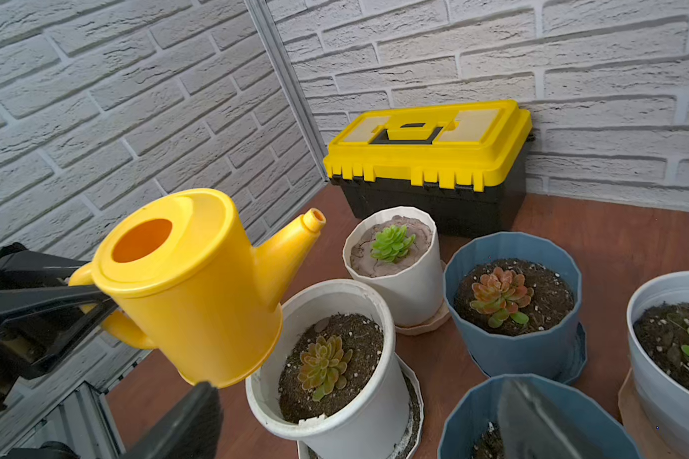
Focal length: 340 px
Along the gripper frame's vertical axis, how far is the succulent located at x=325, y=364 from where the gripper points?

down 8.9in

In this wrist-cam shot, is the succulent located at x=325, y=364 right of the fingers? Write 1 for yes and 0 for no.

0

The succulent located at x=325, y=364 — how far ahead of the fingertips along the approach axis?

7.9in

